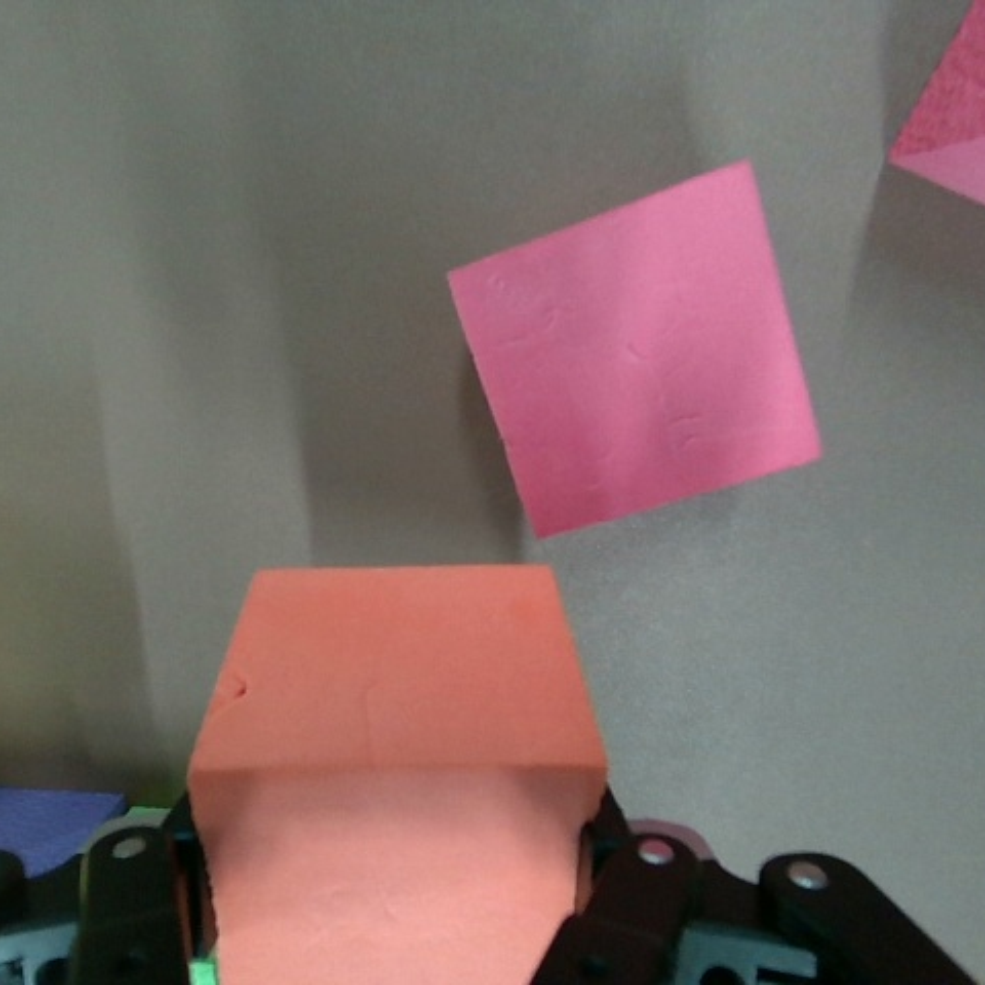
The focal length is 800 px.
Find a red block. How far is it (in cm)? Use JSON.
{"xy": [635, 347], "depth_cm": 15.5}
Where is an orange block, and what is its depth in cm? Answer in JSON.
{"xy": [388, 770], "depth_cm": 11.3}
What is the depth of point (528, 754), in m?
0.115
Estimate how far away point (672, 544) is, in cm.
22.8
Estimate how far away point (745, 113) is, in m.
0.191
